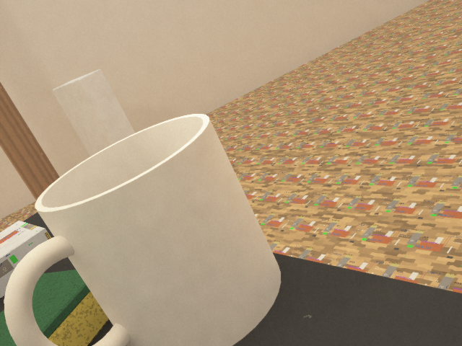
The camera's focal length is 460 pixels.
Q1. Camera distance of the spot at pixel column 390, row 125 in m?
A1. 2.05 metres

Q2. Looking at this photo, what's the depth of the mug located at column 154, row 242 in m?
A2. 0.18 metres

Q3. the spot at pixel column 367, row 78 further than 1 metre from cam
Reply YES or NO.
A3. YES

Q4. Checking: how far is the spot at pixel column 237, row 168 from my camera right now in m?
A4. 2.39 metres

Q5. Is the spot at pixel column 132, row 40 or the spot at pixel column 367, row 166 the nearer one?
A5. the spot at pixel column 367, row 166

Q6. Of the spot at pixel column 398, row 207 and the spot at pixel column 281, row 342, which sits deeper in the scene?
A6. the spot at pixel column 398, row 207

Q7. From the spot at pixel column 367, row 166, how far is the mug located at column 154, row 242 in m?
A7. 1.72 metres

